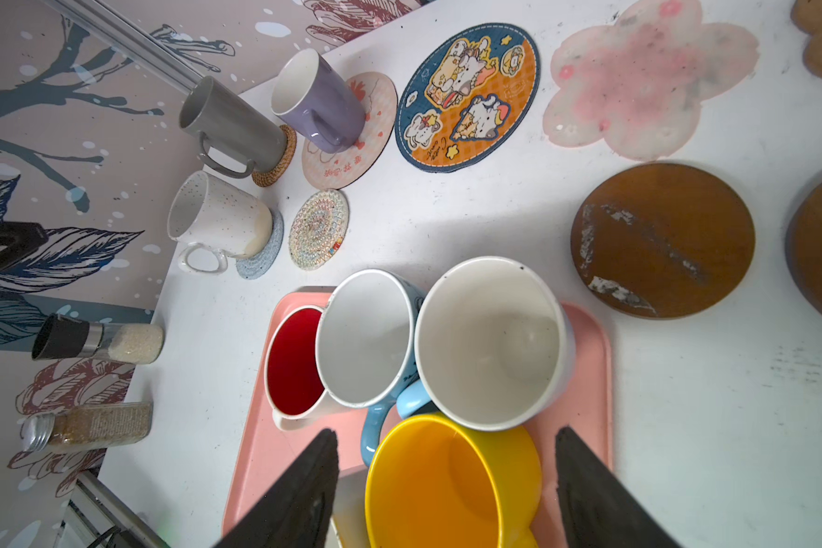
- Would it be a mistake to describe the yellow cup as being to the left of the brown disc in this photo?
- No.
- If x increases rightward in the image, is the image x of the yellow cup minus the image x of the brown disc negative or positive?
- Negative.
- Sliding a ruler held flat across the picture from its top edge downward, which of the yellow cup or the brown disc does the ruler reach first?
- The brown disc.
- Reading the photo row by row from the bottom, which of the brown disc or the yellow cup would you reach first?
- The yellow cup.
